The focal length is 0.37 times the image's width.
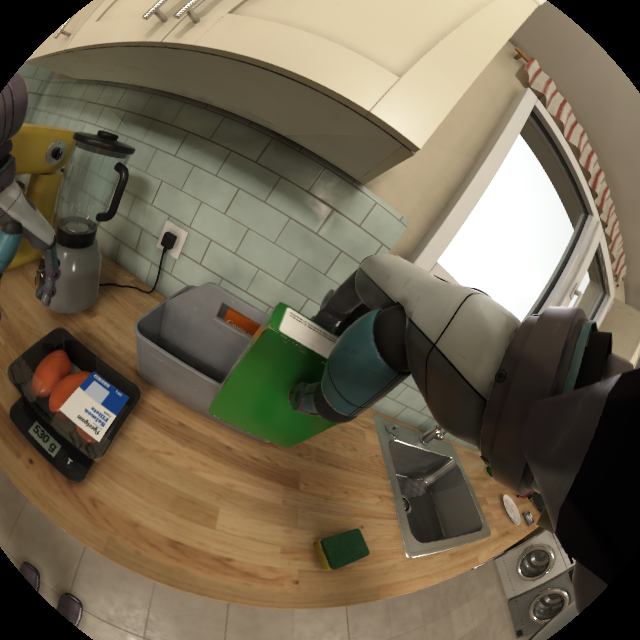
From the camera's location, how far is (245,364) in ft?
0.634

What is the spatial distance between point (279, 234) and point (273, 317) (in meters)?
0.430

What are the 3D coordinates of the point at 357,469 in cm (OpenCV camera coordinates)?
(9.4, 37.6, 50.8)

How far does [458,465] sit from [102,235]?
5.281ft

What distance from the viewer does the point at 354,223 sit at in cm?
53.6

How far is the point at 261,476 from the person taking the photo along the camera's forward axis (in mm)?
364

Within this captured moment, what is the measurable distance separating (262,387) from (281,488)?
29.8cm

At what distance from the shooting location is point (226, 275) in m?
0.581

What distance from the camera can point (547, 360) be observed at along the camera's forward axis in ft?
0.126

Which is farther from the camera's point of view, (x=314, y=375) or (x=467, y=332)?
(x=314, y=375)

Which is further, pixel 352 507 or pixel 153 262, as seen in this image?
pixel 153 262

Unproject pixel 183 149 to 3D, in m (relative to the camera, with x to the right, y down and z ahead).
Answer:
(-0.355, -0.444, 0.429)

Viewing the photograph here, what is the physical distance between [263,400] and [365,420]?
582mm

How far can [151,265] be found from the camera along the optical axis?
1.823 feet

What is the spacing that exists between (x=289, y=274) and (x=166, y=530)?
58.9cm

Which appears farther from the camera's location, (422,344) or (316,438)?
(316,438)

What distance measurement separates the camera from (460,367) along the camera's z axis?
63 mm

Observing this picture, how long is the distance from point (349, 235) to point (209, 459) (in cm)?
56.5

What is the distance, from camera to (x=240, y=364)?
0.637 feet

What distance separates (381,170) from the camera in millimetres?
331

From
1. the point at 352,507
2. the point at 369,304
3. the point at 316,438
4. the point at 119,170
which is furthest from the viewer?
the point at 316,438

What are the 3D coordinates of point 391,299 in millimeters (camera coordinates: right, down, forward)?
(32, -9, 104)

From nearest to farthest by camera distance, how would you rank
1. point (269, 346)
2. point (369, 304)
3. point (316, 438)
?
point (369, 304), point (269, 346), point (316, 438)
